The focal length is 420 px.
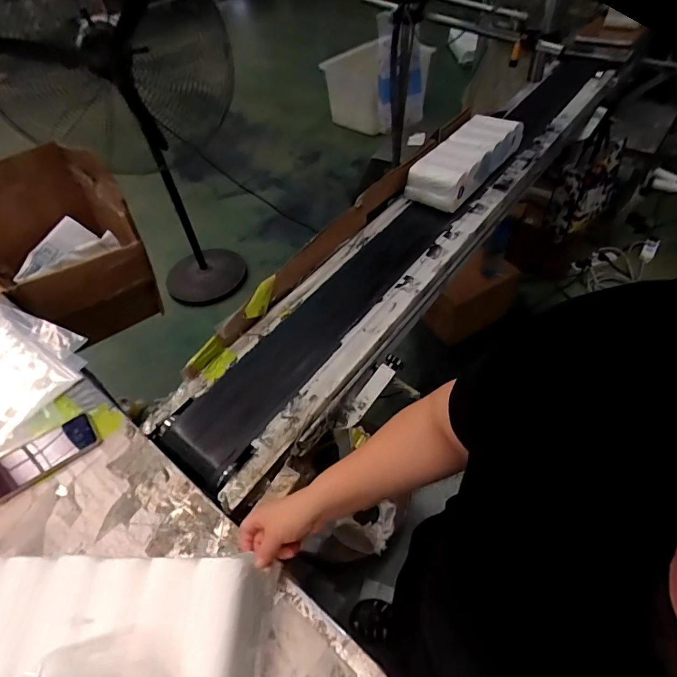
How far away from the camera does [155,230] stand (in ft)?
6.670

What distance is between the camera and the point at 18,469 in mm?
694

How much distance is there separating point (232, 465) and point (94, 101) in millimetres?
1396

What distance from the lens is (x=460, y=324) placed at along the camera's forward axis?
1.785 m

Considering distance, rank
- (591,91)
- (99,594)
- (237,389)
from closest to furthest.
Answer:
(99,594) < (237,389) < (591,91)

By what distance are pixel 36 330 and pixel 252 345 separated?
1.562 feet

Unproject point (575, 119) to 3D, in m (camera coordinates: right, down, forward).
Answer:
(0.796, -0.736, 1.420)

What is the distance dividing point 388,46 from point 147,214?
1244 mm

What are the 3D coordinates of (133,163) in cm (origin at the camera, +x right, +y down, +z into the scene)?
(-80.3, -68.7, 165.9)

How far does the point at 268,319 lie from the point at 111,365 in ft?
3.564

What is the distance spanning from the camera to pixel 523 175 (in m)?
1.184

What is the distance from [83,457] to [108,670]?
1.205ft

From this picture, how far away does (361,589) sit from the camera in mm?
1223

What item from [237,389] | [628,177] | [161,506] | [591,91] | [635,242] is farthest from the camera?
[635,242]

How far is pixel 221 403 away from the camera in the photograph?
769 millimetres

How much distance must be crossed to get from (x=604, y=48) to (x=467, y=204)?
4.220 ft

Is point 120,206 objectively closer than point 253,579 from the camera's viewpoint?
No

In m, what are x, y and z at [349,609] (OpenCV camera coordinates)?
(0.031, 0.762, 1.190)

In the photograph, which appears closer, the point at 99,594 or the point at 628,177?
the point at 99,594

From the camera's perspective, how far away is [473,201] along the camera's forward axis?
1110mm

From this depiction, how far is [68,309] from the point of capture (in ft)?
3.582

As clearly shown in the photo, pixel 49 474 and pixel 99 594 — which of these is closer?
pixel 99 594

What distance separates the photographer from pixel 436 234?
3.406ft
